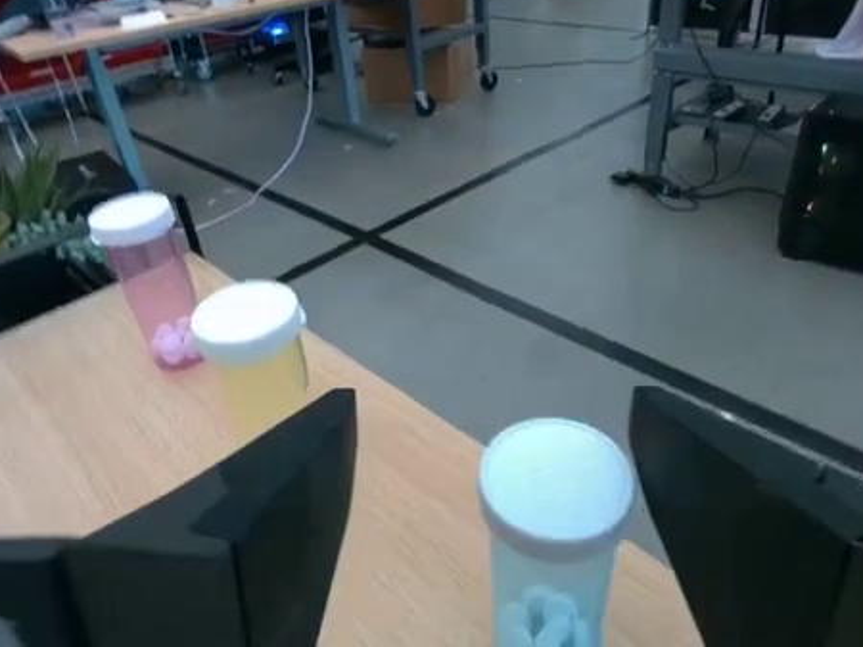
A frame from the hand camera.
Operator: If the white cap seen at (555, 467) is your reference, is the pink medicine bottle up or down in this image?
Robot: Up.
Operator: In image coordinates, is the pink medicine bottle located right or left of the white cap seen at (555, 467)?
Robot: Left.
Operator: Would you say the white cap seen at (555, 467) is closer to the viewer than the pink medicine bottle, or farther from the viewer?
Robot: Closer.
